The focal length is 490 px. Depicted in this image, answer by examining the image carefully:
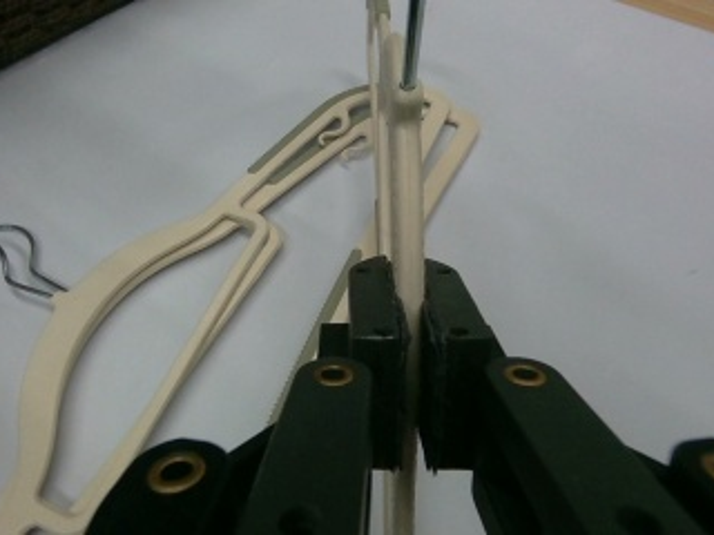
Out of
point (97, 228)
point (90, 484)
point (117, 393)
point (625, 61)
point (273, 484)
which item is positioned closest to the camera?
point (273, 484)

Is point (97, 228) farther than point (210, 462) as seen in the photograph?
Yes

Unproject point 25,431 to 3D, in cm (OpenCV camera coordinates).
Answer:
(-13.2, 6.6, 19.2)

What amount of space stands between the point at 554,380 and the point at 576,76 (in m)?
0.31

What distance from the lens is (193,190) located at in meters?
0.27

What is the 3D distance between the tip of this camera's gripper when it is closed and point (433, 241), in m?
0.14

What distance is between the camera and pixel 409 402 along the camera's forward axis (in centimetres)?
8.7

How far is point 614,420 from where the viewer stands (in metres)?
0.20

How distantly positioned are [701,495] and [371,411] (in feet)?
0.14

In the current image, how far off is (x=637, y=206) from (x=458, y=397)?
23.2 cm

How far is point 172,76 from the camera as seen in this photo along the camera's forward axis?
0.33 metres

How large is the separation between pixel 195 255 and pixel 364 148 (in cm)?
11.4

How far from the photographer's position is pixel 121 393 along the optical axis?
205 millimetres

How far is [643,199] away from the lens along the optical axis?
26.2 cm

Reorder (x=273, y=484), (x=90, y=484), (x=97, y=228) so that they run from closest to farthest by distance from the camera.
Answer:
(x=273, y=484), (x=90, y=484), (x=97, y=228)

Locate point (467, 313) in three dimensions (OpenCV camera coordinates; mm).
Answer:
(19, 8, 84)

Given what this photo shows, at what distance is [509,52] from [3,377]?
1.157 ft

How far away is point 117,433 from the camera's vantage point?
195 mm

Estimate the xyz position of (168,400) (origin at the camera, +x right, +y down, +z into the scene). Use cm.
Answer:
(-7.8, 5.5, 19.9)

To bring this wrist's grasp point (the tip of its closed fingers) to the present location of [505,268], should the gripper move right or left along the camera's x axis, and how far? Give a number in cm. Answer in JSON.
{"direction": "right", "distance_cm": 6.4}

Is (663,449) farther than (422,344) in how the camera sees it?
Yes

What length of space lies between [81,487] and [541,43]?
0.38 m

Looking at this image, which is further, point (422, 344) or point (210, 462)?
point (422, 344)

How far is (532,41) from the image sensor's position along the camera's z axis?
345 millimetres

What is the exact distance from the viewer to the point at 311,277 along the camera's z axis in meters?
0.24

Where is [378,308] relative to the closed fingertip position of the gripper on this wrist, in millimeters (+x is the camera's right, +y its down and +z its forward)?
(-5, 1, -25)

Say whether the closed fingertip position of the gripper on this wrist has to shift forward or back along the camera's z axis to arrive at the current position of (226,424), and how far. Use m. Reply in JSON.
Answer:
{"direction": "forward", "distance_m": 0.084}
